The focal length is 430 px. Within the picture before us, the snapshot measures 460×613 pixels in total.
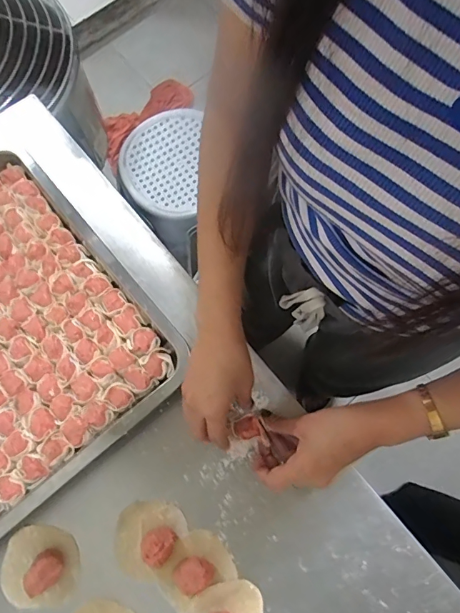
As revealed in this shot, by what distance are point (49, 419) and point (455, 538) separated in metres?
0.89

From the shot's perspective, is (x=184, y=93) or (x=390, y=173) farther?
(x=184, y=93)

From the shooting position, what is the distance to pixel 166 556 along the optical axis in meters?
0.44

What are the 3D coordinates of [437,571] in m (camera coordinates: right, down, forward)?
(0.215, 0.275, 0.448)

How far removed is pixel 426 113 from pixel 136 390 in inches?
15.25

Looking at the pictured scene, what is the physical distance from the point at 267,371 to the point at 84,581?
0.29 m

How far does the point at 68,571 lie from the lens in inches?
17.85

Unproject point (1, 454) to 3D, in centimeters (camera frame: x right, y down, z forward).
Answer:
(-24.2, 15.7, 45.8)

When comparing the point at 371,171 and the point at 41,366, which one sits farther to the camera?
the point at 41,366

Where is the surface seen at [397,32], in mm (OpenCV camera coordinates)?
(71, -115, 182)

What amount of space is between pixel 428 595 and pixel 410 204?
42.8cm

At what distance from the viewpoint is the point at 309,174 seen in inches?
9.71

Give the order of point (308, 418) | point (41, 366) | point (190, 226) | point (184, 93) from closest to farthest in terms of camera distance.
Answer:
point (308, 418) → point (41, 366) → point (190, 226) → point (184, 93)

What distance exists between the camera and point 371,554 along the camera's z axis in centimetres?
45.2

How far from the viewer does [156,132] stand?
3.197 ft

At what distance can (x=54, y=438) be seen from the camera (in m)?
0.47

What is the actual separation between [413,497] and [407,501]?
0.02 meters

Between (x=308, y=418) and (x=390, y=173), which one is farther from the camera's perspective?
(x=308, y=418)

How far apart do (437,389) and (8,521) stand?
1.428 ft

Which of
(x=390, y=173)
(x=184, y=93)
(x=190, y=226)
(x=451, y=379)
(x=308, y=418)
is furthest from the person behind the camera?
(x=184, y=93)

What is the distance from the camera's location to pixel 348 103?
0.681 ft

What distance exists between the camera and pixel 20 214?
0.54 meters

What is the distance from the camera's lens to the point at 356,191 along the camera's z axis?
0.767 feet
